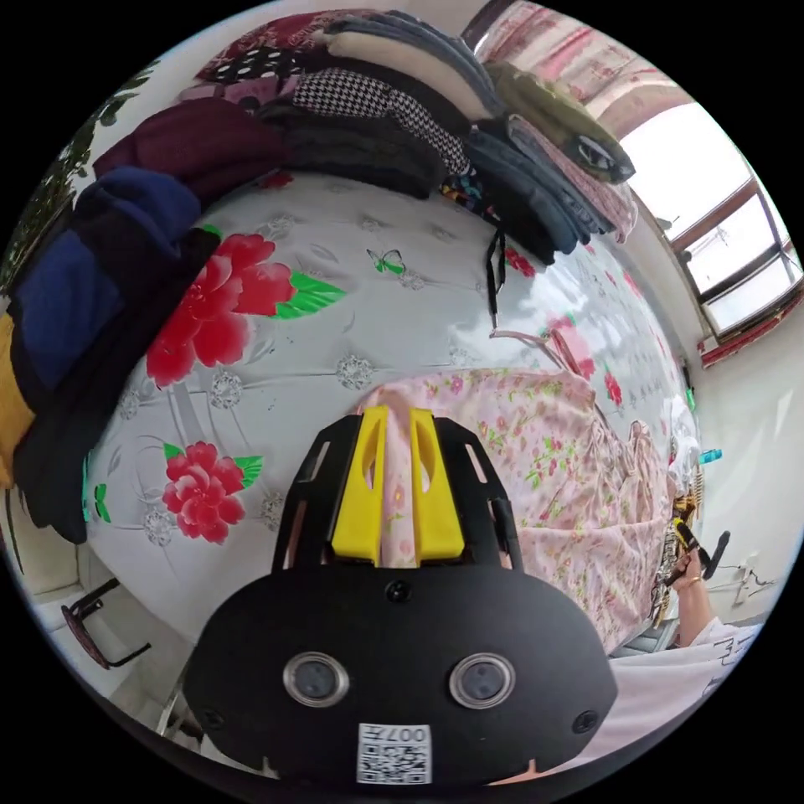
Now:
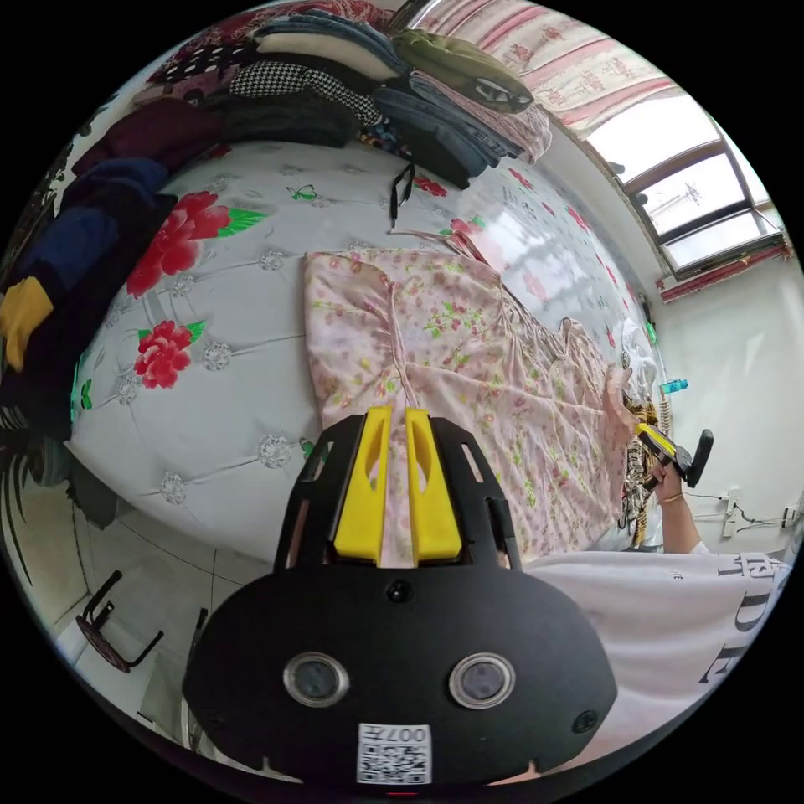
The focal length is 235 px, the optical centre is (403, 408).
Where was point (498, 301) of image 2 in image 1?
[590, 426]
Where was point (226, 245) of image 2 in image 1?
[288, 334]
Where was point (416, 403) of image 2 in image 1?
hidden
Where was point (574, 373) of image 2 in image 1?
[638, 488]
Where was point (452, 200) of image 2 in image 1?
[543, 284]
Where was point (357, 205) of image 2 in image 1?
[454, 291]
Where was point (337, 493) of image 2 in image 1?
on the gripper
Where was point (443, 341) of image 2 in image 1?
[541, 491]
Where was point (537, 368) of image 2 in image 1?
[612, 492]
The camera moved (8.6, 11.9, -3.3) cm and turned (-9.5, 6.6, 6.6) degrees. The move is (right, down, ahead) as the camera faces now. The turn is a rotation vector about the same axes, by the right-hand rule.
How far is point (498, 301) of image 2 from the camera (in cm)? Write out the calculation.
In image 1: (590, 426)
Lens distortion: too large to triangulate
Depth by eye ~ 34.1 cm
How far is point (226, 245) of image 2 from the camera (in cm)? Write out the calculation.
In image 1: (288, 334)
Lens distortion: too large to triangulate
Depth by eye ~ 19.9 cm
